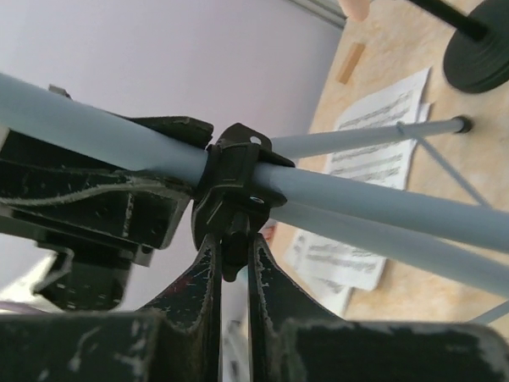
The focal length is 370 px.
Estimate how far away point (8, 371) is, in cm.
3.0
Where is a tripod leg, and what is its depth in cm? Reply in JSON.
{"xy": [319, 143], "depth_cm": 22.4}
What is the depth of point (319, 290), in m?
0.529
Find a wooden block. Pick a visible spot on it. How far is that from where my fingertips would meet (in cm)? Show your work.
Where the fingertips would meet: pixel (239, 241), depth ≈ 14.9 cm
Wooden block: pixel (357, 47), depth ≈ 67.5 cm
Forward = object depth - fingertip depth = 67.5 - 14.9 = 52.6 cm
Right of the fingertips ≈ 20.5 cm
Down from the fingertips ≈ -28.5 cm
Straight-line distance = √(forward² + right² + down²) = √(52.6² + 20.5² + (-28.5)²) = 63.2 cm
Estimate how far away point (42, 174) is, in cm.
17.7
